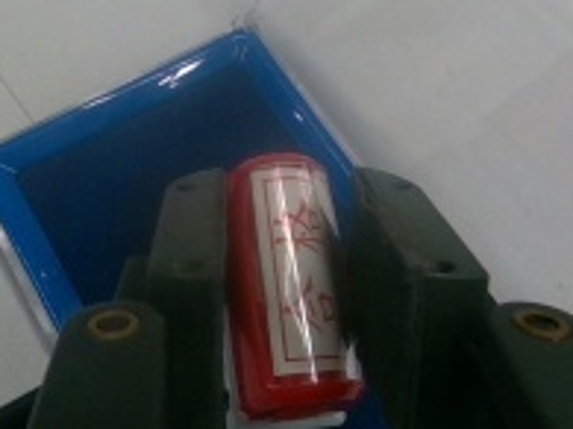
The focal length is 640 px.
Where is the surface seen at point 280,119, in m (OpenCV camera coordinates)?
(-0.002, -0.025, 0.166)

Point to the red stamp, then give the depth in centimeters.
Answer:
(292, 283), 9.7 centimeters

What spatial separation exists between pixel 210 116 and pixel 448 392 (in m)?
0.104

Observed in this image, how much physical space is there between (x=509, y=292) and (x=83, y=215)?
0.112 metres

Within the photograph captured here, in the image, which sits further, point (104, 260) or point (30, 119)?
point (30, 119)

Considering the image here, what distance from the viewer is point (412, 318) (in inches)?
3.06

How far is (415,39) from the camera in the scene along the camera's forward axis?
0.200 metres

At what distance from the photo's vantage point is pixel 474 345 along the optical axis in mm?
76

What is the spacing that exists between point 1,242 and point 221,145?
0.192 ft

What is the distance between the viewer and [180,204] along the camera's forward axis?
9.6cm

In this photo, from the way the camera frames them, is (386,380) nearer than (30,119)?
Yes

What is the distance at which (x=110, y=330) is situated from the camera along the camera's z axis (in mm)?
72

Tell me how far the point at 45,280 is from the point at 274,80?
77 millimetres

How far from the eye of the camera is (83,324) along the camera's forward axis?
0.070 m

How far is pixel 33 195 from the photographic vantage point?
149 mm

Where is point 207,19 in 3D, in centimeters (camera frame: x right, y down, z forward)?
(-2.5, -6.0, 19.3)

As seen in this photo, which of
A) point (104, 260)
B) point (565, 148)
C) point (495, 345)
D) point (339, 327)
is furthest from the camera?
point (565, 148)

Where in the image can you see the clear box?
[95,201]

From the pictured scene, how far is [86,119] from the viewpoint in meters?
0.157
